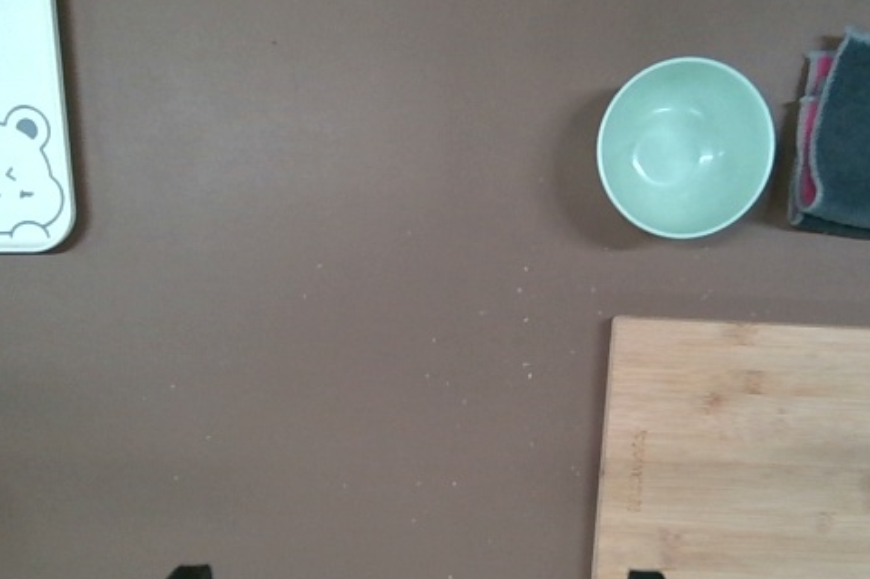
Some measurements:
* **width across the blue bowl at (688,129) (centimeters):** 11.8
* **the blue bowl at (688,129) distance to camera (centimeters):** 50.8
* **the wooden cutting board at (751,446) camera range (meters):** 0.548
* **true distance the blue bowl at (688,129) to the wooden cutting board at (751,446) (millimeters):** 248
